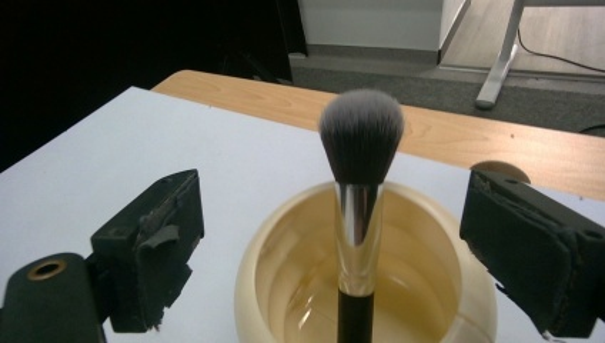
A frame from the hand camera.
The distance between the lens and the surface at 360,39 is 166.3 cm.
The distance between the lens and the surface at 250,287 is 12.1 cm.
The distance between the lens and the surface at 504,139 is 30.3 cm.
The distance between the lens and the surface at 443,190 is 25.4 cm.
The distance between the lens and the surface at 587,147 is 27.6 cm.
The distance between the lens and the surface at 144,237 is 6.5 cm.
